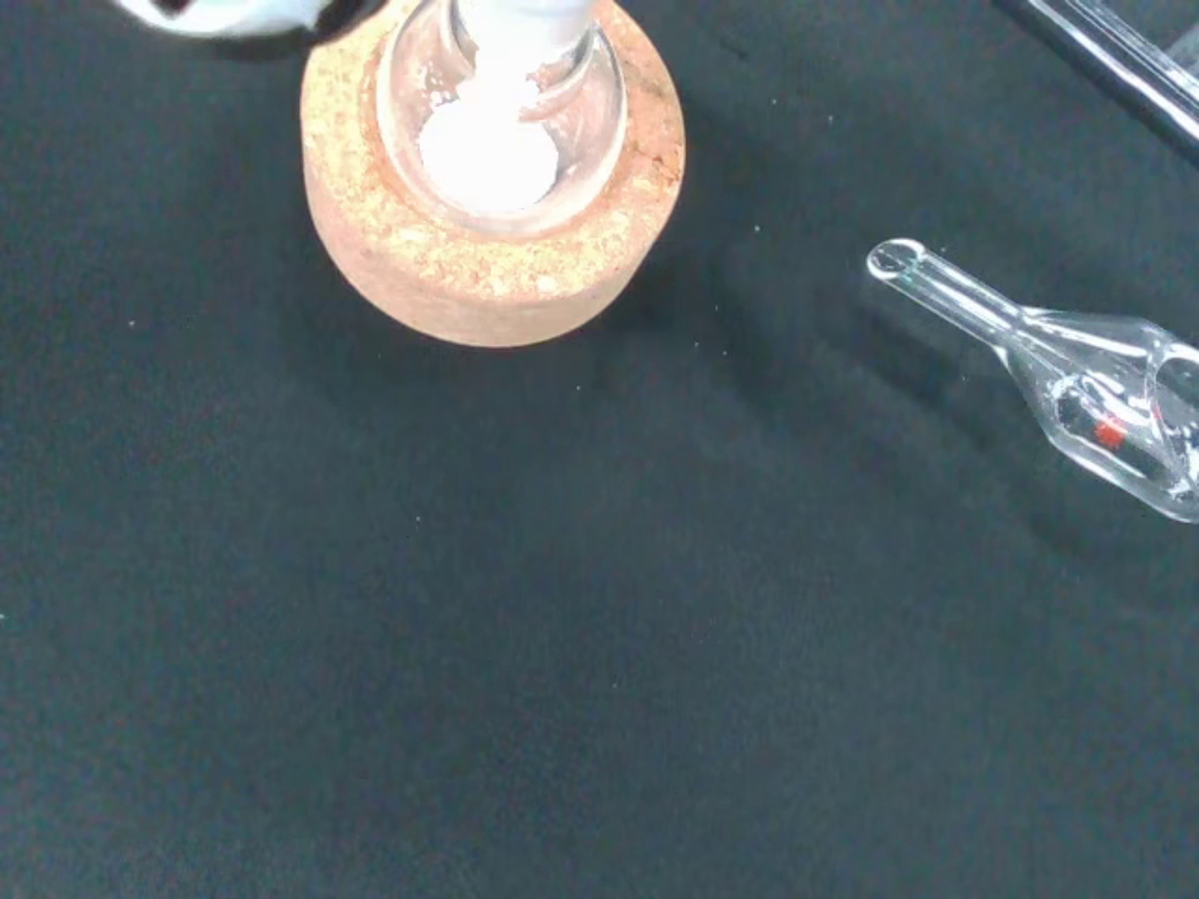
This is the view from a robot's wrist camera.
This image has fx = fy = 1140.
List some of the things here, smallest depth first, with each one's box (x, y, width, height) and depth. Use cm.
cork ring stand: [302, 0, 384, 346]; 22.5 cm
clear glass tube: [867, 240, 332, 283]; 26.9 cm
clear glass tube: [1023, 0, 176, 140]; 31.4 cm

